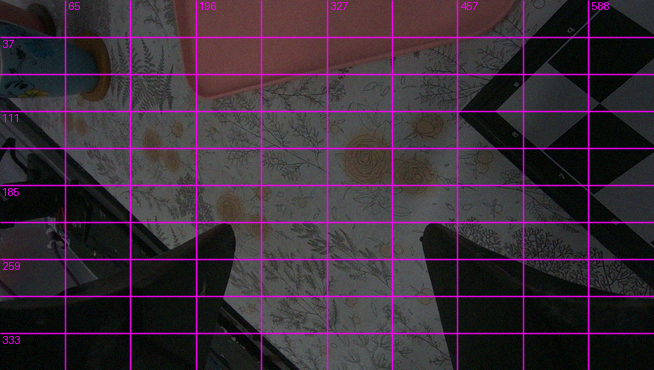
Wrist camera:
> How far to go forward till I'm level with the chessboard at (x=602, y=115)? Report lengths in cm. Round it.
6
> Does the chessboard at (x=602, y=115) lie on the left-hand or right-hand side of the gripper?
right
